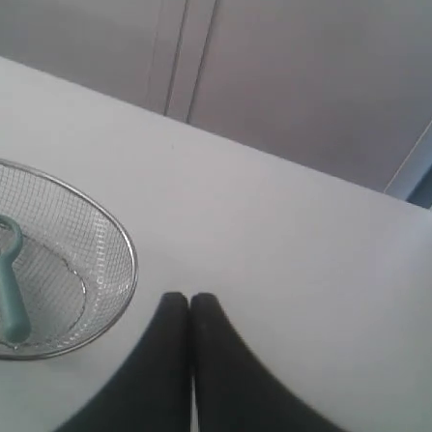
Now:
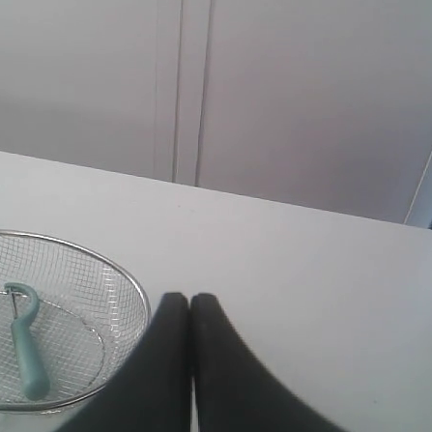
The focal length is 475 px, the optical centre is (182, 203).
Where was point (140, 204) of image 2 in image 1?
[134, 140]
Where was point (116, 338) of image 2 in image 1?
[101, 289]
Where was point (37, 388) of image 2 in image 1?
[17, 332]
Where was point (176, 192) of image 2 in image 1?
[172, 132]
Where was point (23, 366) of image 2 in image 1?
[3, 307]
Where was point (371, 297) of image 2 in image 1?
[353, 270]
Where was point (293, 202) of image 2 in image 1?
[286, 153]
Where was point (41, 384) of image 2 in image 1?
[22, 327]
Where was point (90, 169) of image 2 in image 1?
[83, 92]
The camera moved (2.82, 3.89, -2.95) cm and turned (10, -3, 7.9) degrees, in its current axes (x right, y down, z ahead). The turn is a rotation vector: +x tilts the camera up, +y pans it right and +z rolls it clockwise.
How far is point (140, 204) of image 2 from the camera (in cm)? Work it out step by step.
In image 1: (134, 140)
Lens distortion: small
Corrected for the turn = (134, 140) rotated by (-10, 3, -7.9) degrees = (157, 229)
Shift in y = 229 - 204 = 25 px
Pixels from centre = 229 - 203 = 26 px
Depth = (focal length * move down - pixels from centre * move ahead) / shift = (475 * 3.89 - 26 * (-2.95)) / 25 = (1847.75 - (-76.7)) / 25 = 1924.45 / 25 = 77.0 cm
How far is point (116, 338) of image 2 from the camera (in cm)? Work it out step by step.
In image 1: (101, 289)
Lens distortion: small
Corrected for the turn = (101, 289) rotated by (-10, 3, -7.9) degrees = (142, 386)
Shift in y = 386 - 338 = 48 px
Pixels from centre = 386 - 203 = 183 px
Depth = (focal length * move down - pixels from centre * move ahead) / shift = (475 * 3.89 - 183 * (-2.95)) / 48 = (1847.75 - (-539.85)) / 48 = 2387.6 / 48 = 49.7 cm
